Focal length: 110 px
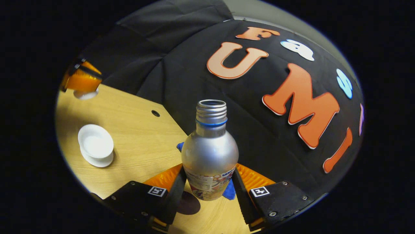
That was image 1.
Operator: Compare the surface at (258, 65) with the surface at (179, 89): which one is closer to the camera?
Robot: surface at (258, 65)
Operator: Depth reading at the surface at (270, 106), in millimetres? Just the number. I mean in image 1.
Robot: 344
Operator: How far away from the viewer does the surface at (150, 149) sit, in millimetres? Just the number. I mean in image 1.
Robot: 286
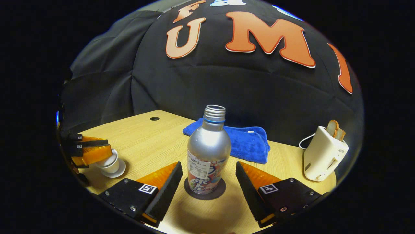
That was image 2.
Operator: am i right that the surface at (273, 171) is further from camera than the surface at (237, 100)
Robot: no
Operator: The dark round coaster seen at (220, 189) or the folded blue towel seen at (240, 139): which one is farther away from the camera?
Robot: folded blue towel
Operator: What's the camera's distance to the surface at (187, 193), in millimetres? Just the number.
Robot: 159
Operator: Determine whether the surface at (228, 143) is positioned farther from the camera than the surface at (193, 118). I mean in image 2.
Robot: no
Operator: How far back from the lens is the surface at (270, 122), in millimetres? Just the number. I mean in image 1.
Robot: 347
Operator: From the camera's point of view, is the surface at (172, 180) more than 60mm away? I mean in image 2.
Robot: yes
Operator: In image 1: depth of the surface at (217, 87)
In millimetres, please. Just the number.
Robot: 464
